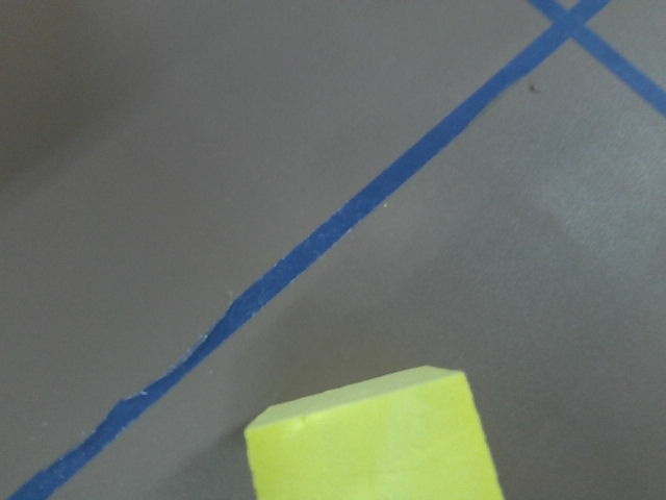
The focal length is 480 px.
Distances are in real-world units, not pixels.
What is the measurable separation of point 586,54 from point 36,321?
0.268 m

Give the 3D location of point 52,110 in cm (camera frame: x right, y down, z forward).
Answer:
(-12.7, -6.2, 21.7)

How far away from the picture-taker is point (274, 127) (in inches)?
8.47

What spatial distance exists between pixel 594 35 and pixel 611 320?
13.2 cm

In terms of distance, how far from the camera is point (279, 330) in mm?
195

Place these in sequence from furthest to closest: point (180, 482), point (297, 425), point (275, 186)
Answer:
point (275, 186)
point (180, 482)
point (297, 425)

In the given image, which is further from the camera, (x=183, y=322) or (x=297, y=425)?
(x=183, y=322)

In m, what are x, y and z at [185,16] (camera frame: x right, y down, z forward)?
(-0.070, -0.110, 0.228)

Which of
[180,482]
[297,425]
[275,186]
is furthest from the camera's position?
[275,186]

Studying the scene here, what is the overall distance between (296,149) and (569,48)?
136 millimetres

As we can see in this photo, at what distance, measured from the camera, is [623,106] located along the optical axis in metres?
0.216

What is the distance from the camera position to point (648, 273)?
200 millimetres

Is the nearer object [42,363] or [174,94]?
[42,363]

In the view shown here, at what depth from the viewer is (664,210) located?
0.206 meters

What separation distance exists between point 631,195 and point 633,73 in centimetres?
5.9

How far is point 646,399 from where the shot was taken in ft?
0.621

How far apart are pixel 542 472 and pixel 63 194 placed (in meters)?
0.227

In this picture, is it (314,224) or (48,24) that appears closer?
(314,224)

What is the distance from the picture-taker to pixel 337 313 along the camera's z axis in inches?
7.75

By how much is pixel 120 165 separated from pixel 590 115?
0.211 meters

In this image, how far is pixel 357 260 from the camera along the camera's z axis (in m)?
0.202

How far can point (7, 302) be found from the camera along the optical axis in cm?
19.7

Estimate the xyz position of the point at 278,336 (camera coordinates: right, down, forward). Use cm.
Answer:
(-2.2, 3.6, 19.5)
